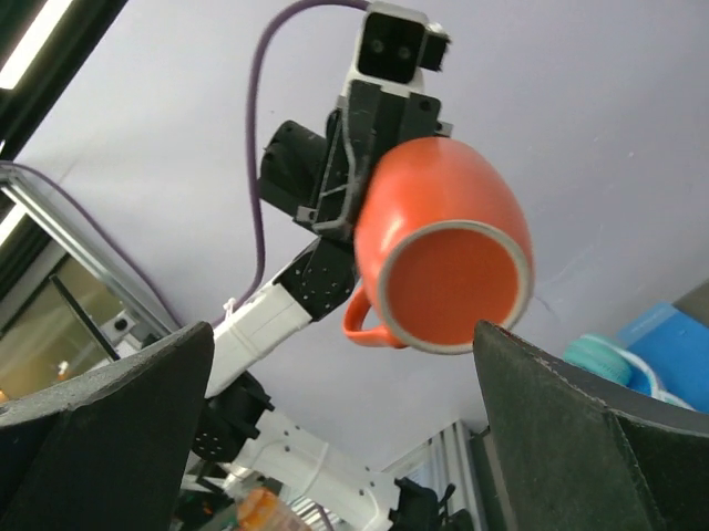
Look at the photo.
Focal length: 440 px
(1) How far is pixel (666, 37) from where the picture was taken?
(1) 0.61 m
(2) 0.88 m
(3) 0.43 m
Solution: (1) 0.61 m
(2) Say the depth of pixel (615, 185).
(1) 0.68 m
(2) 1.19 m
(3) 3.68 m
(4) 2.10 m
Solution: (1) 0.68 m
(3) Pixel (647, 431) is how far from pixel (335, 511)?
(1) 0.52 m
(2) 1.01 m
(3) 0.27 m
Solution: (1) 0.52 m
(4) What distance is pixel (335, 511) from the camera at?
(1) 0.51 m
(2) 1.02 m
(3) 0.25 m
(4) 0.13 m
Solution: (1) 0.51 m
